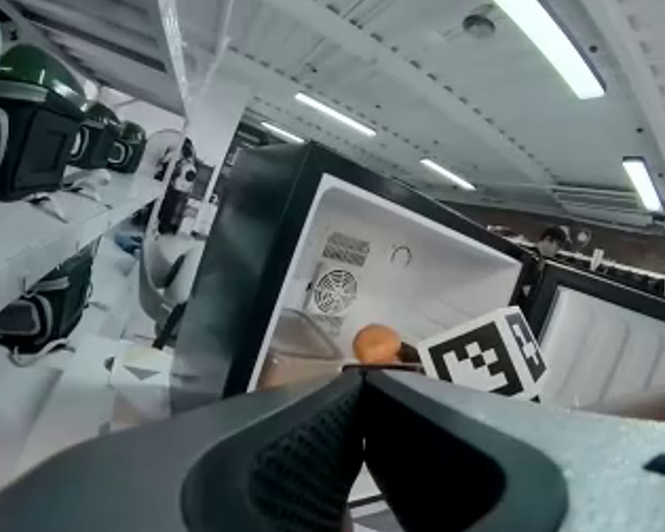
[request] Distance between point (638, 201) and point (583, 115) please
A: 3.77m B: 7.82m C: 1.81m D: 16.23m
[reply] C
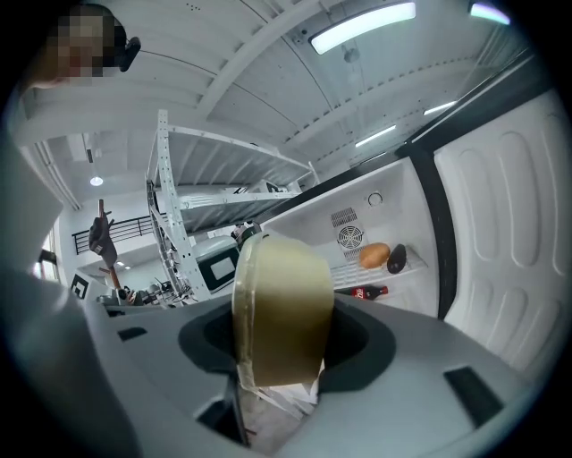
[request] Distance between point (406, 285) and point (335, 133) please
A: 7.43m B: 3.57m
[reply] B
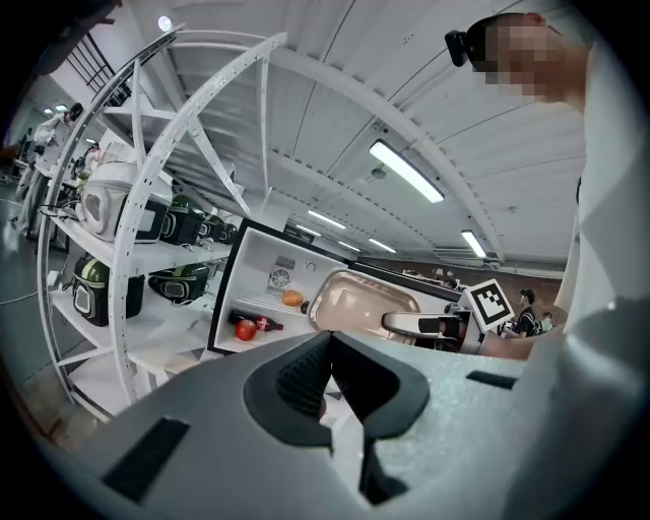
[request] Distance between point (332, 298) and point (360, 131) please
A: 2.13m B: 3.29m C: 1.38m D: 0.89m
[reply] A
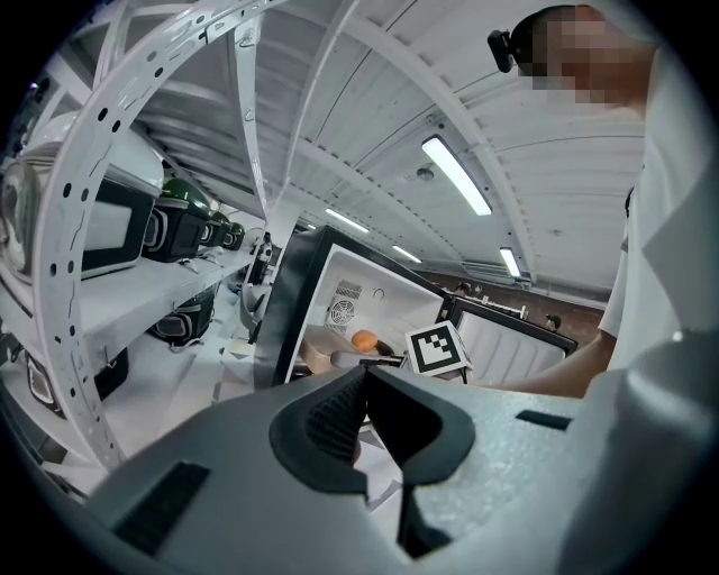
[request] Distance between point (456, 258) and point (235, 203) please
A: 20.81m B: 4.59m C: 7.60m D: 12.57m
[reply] B
